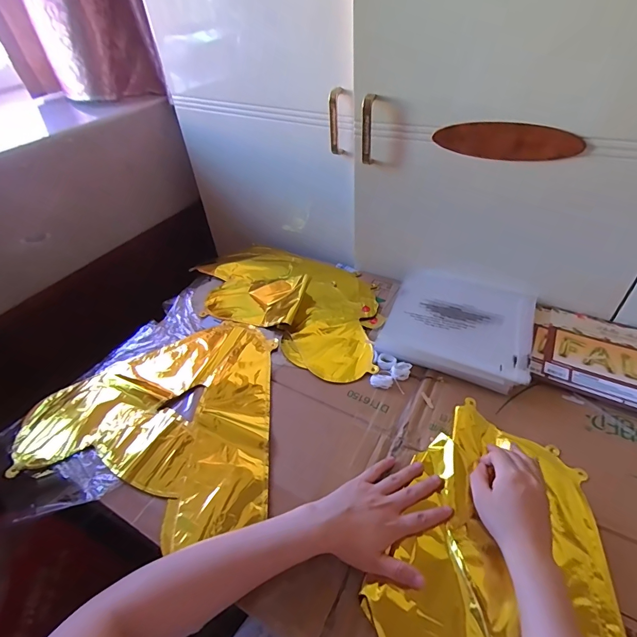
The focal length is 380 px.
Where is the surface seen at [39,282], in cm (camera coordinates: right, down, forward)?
(-71.1, -9.1, 97.3)

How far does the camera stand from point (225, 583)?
1.165 feet

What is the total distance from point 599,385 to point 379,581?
410mm

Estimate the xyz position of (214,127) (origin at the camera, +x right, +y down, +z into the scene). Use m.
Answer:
(-0.251, -0.462, 0.920)

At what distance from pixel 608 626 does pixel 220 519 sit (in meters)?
0.40

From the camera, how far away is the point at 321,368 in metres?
0.60

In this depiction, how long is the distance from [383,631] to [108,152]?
102.2 centimetres

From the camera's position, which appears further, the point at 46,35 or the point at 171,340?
the point at 46,35

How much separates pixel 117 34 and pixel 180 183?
0.41 metres

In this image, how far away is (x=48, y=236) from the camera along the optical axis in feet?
2.83

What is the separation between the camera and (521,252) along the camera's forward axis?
0.65m

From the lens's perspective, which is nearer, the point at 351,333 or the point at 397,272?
the point at 351,333

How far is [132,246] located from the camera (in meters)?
1.03

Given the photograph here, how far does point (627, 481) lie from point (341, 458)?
13.46 inches

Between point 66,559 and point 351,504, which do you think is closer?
point 351,504

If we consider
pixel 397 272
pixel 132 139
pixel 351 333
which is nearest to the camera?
pixel 351 333

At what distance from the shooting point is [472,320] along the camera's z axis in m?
0.64

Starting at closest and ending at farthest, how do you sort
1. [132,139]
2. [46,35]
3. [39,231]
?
[39,231] < [132,139] < [46,35]

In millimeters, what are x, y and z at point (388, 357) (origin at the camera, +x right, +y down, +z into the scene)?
(111, 62, 605)

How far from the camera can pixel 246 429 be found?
0.53 meters

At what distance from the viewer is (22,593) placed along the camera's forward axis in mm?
805

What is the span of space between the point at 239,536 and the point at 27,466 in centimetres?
35.1

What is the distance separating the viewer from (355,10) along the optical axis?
53.5 cm
